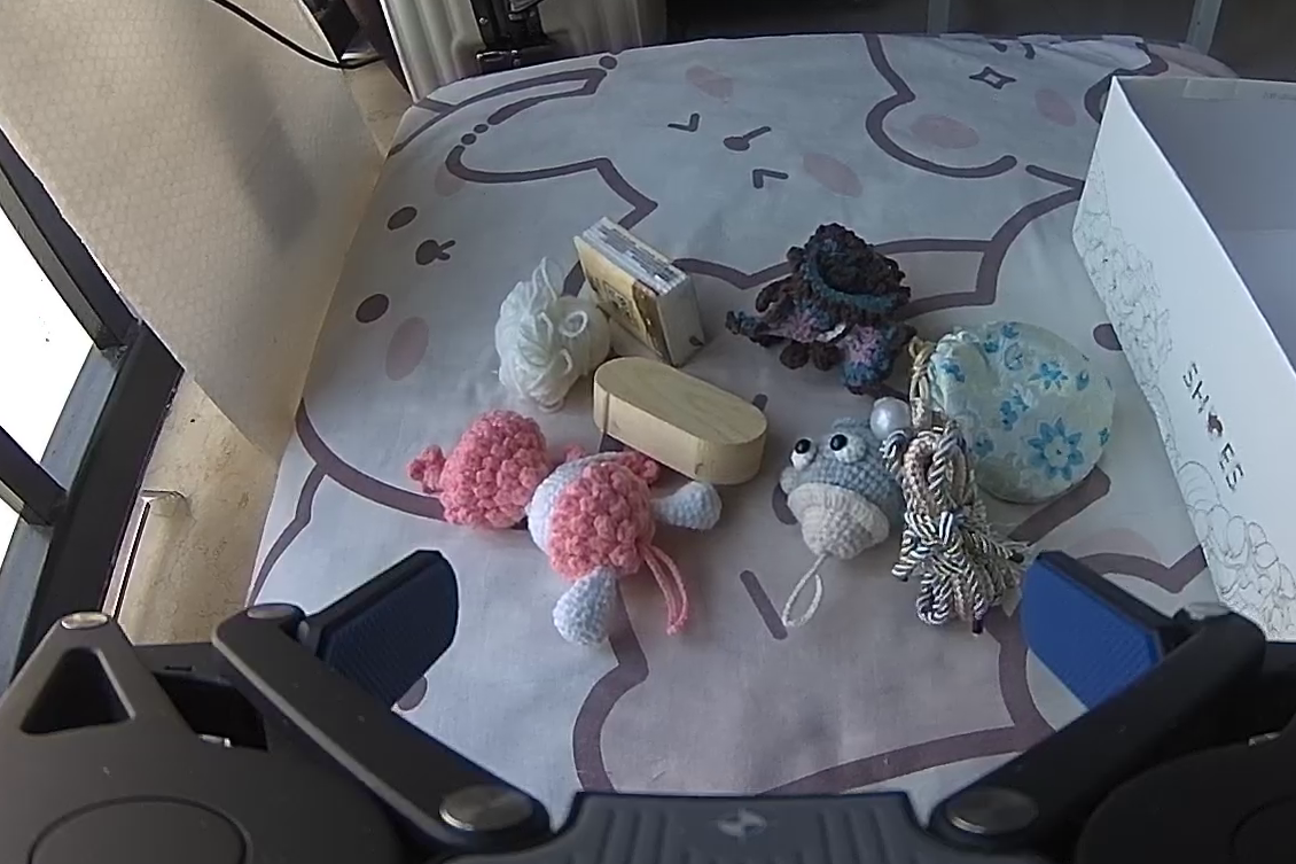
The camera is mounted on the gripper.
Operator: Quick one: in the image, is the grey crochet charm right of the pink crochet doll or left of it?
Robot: Right
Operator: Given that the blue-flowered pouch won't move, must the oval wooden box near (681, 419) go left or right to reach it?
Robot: Right
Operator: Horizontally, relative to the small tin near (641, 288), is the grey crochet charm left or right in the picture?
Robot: Right
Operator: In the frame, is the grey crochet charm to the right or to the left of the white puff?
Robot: Right
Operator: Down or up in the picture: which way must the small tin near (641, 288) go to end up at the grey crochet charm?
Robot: Down
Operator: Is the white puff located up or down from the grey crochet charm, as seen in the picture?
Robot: Up
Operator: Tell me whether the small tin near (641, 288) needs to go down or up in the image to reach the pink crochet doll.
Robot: Down
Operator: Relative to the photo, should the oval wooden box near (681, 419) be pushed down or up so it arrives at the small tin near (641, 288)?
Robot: Up
